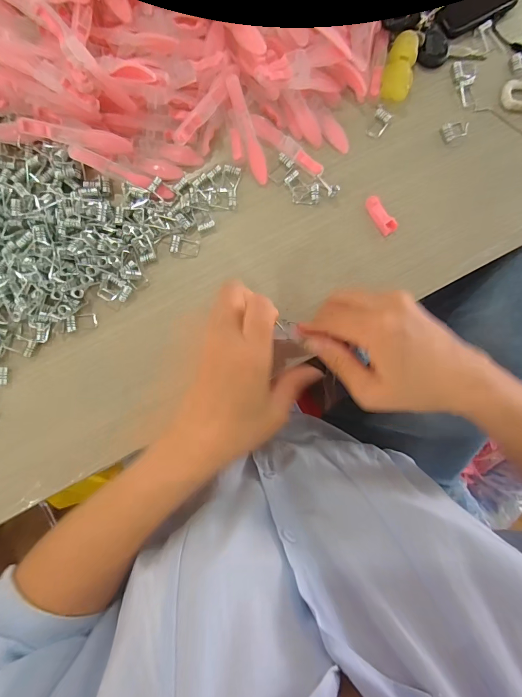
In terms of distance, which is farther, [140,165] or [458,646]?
[140,165]

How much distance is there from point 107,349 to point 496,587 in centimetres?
29.8

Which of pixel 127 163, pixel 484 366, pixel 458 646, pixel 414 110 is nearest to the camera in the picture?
pixel 458 646

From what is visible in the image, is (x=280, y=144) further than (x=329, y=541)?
Yes

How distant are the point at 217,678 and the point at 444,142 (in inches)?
16.11

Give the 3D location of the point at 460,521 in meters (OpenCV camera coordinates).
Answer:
(0.121, 0.105, 0.215)

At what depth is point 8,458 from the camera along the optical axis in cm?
28.2

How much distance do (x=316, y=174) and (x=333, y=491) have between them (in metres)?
0.26

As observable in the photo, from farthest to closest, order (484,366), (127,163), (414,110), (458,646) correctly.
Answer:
(414,110)
(127,163)
(484,366)
(458,646)

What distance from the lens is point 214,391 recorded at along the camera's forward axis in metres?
0.23

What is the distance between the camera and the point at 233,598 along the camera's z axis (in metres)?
0.19

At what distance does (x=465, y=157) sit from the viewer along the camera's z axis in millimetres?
316

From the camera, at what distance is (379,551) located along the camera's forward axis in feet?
0.72

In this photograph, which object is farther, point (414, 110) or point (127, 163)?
point (414, 110)

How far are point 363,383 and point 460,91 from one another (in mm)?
284

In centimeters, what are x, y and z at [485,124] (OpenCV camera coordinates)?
(20.0, -19.9, 31.5)

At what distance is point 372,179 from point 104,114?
0.23 m

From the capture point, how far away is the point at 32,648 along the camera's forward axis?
218 mm

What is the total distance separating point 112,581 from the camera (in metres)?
0.23

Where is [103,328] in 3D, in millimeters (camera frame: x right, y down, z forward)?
(-128, -16, 288)

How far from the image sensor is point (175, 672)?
16.5 centimetres

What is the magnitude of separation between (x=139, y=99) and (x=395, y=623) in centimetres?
38.1

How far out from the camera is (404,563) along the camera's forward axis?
8.24 inches
